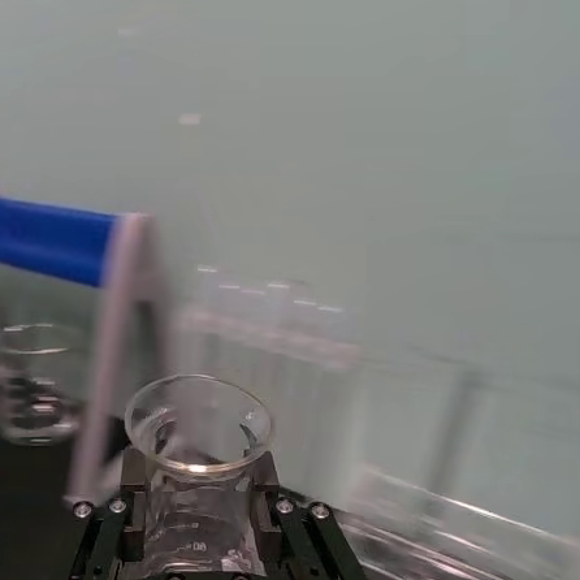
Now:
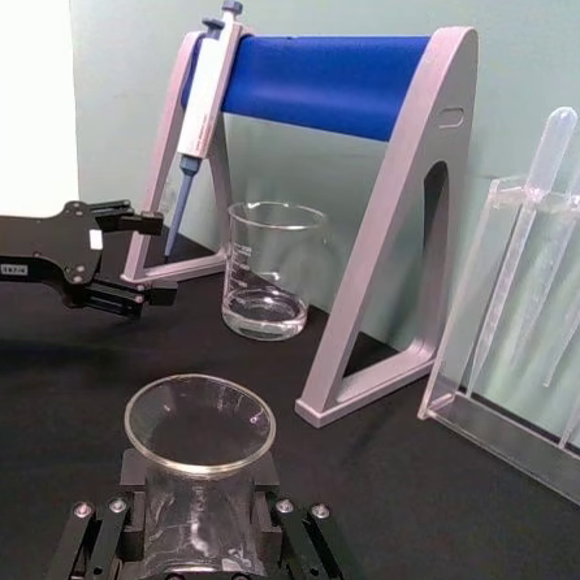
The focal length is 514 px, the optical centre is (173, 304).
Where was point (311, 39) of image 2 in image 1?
[41, 208]
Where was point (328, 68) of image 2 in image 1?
[56, 232]
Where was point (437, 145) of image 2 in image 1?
[139, 289]
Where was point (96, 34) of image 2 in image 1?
out of view
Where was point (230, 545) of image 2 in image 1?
moved
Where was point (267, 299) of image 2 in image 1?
[39, 411]
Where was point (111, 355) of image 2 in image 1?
out of view
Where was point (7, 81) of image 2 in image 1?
out of view
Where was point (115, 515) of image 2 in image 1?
on the gripper
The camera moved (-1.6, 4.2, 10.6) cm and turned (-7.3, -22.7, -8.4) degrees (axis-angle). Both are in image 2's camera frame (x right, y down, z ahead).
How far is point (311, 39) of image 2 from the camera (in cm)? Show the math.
In image 1: (41, 208)
Lens distortion: small
Corrected for the turn = (41, 208) rotated by (7.3, 22.7, 8.4) degrees = (267, 136)
Parallax in y = 136 - 39 = 97 px
Pixels from centre = 136 - 304 = -168 px
Depth = (focal length * move down - pixels from centre * move ahead) / parallax = (514 * 4.2 - (-168) * 10.6) / 97 = (2158.8 - (-1780.8)) / 97 = 3939.6 / 97 = 40.6 cm
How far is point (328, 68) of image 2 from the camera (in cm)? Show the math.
In image 1: (56, 232)
Lens distortion: small
Corrected for the turn = (56, 232) rotated by (7.3, 22.7, 8.4) degrees = (279, 162)
Parallax in y = 162 - 68 = 94 px
Pixels from centre = 162 - 304 = -142 px
Depth = (focal length * move down - pixels from centre * move ahead) / parallax = (514 * 4.2 - (-142) * 10.6) / 94 = (2158.8 - (-1505.2)) / 94 = 3664 / 94 = 39.0 cm
